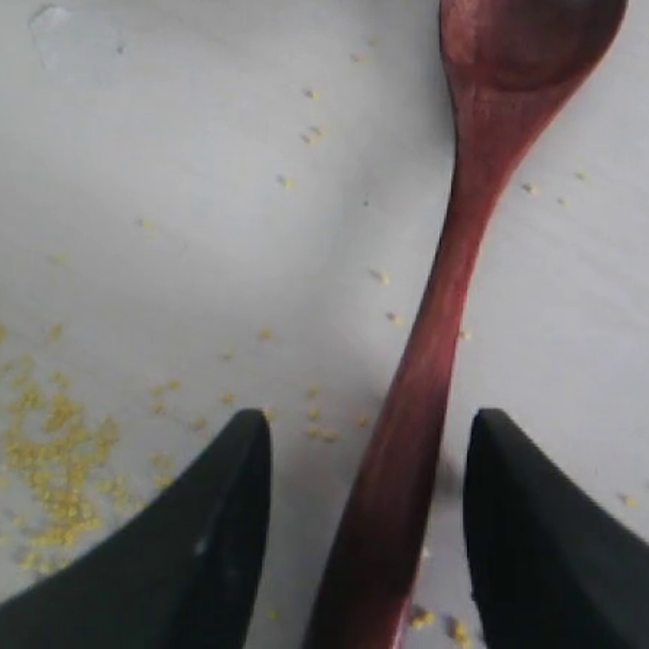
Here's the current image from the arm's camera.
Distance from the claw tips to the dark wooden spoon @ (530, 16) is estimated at 0.102 metres.
